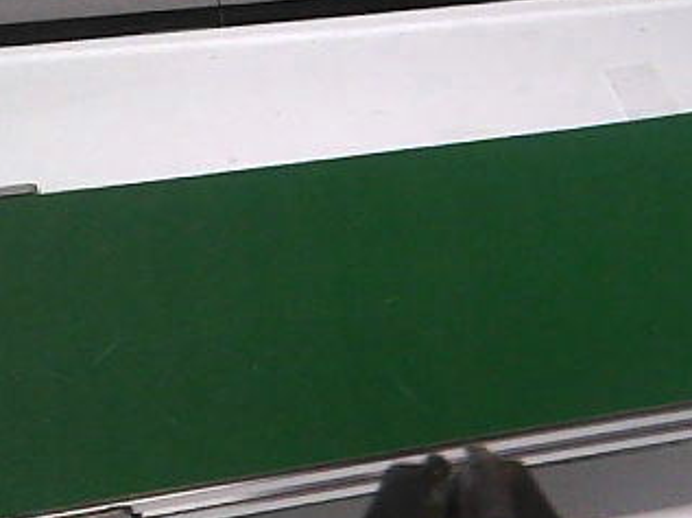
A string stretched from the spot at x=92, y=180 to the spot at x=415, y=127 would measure 17 centimeters.
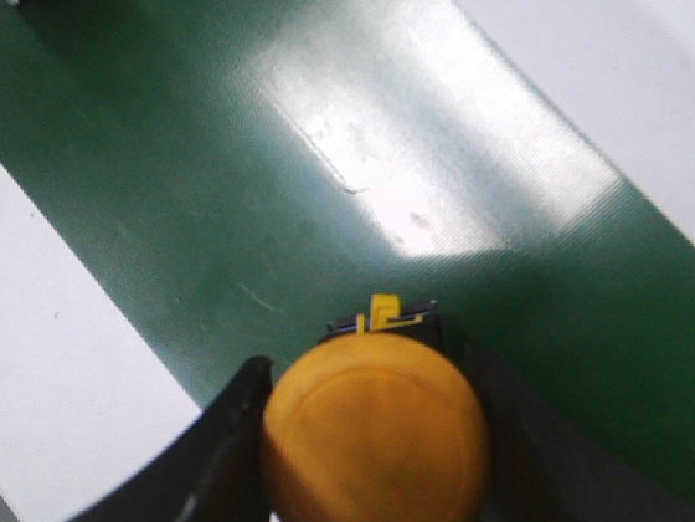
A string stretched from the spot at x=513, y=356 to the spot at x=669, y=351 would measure 4 centimeters.
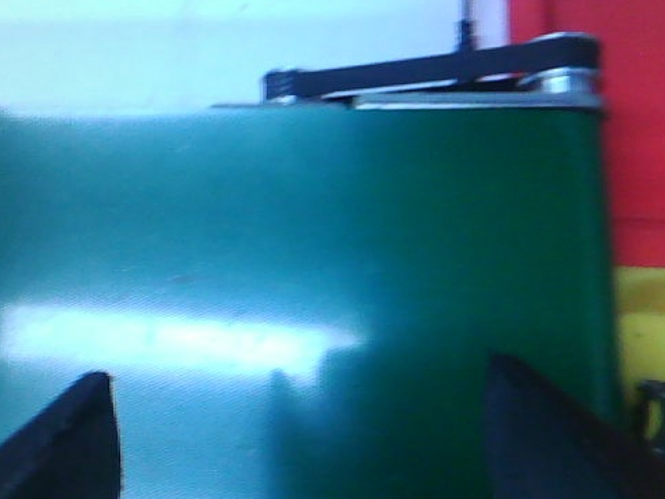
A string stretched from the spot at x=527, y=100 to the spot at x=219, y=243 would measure 11 centimeters.
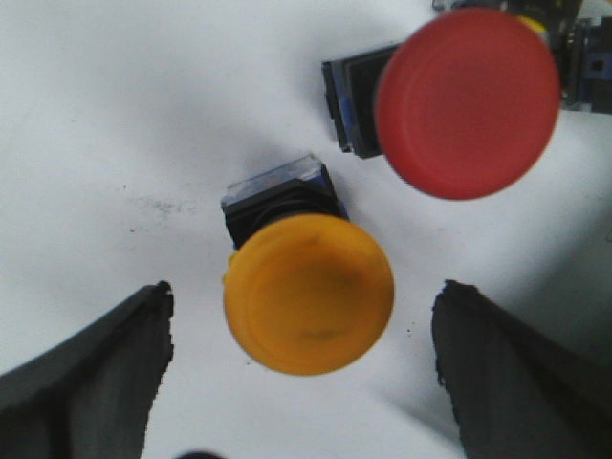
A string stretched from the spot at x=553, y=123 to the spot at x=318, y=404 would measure 15 centimeters.
